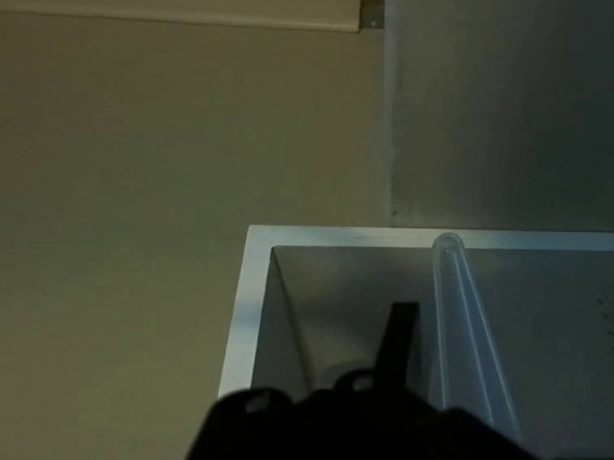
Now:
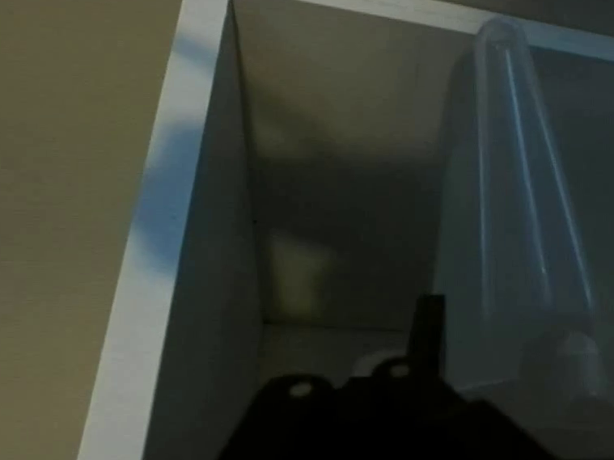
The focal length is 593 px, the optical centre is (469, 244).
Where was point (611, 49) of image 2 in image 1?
[534, 241]
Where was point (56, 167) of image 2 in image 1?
[158, 343]
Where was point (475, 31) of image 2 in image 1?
[430, 245]
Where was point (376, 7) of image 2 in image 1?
[365, 241]
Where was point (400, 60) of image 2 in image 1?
[387, 267]
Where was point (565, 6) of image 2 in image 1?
[494, 219]
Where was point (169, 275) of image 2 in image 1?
hidden
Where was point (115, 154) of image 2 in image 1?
[203, 327]
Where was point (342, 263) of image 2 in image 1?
hidden
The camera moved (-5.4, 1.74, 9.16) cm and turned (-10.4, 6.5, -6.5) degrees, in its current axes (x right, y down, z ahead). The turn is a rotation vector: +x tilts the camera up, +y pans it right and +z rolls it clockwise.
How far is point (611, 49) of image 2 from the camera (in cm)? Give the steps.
Match in image 1: (534, 241)
Lens distortion: small
Without the rotation = (534, 241) rotated by (10.4, -6.5, 6.5) degrees = (473, 136)
Disparity in x = 473 − 611 = -138 px
Pixels from centre = 473 − 469 = 4 px
Depth = (focal length × move right − pixels from centre × move ahead) / disparity = (593 × (-5.4) − 4 × 9.16) / (-138) = (-3202.2 − 36.64) / (-138) = -3238.84 / (-138) = 23.5 cm
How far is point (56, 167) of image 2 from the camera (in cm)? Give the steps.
Match in image 1: (158, 343)
Lens distortion: small
Without the rotation = (158, 343) rotated by (10.4, -6.5, 6.5) degrees = (66, 196)
Disparity in y = 196 − 167 = 29 px
Pixels from centre = 196 − 244 = -48 px
Depth = (focal length × move down − pixels from centre × move ahead) / disparity = (593 × 1.74 − (-48) × 9.16) / 29 = (1031.82 − (-439.68)) / 29 = 1471.5 / 29 = 50.7 cm
